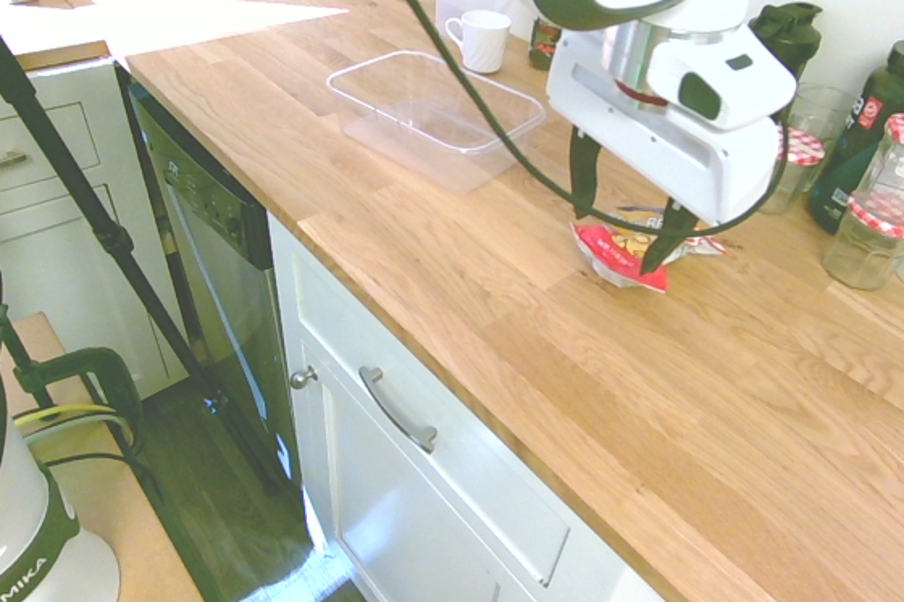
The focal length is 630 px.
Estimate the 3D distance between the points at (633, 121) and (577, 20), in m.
0.152
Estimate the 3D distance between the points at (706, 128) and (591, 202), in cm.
18.2
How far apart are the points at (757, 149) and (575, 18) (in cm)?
15.6
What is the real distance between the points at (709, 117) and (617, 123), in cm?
9.9
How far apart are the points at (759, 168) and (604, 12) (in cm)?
16.1
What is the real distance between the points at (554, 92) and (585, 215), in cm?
12.0
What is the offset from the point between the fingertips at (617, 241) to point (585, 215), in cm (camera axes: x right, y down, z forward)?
-2.6, -2.4, 1.9
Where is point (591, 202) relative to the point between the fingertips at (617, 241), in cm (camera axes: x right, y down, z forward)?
-2.1, -3.6, 1.3
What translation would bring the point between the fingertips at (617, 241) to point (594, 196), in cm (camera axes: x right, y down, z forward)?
-1.9, -4.1, 0.9
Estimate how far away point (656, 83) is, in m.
0.414
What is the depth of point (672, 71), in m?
0.403
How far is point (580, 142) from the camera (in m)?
0.545
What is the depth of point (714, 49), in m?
0.399
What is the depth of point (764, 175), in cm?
41.9
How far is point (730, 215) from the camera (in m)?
0.429
